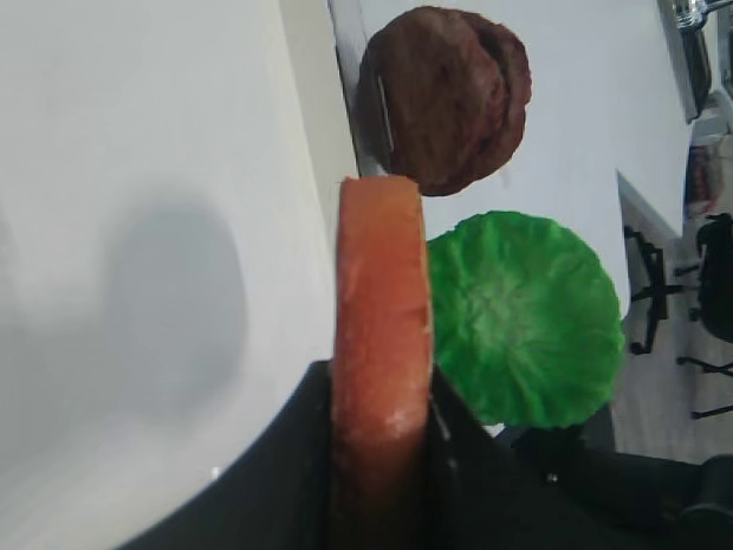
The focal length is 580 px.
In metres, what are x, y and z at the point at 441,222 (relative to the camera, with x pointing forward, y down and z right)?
(0.382, -0.034, 0.050)

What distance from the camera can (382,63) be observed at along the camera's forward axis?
28.1 cm

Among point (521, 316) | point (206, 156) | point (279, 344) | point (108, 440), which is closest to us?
point (108, 440)

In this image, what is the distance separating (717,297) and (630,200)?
2.43 metres

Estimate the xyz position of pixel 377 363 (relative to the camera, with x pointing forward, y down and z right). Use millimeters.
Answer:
(88, 13, 2)

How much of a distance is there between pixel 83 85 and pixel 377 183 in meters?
0.16

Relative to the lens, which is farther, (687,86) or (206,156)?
(687,86)

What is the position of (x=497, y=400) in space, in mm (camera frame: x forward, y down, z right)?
(328, 70, 73)

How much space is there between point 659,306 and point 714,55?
1.97 metres

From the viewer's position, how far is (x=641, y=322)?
294.0 cm

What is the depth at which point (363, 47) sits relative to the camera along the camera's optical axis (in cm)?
28.5

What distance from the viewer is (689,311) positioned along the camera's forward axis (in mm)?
3215

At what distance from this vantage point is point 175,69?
0.777ft

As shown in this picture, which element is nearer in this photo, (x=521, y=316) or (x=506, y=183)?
(x=521, y=316)

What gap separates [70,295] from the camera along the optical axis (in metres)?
0.21

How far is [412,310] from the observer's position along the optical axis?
0.09 meters

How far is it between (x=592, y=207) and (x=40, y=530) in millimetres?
539

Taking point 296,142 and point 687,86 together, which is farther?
point 687,86

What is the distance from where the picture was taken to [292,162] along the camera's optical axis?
28.1 centimetres

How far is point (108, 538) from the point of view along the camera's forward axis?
21.7 cm

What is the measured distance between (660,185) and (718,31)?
63.4 cm

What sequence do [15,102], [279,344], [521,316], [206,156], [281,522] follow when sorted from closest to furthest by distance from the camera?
[281,522] < [15,102] < [206,156] < [279,344] < [521,316]

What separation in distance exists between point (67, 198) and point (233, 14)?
4.42 inches
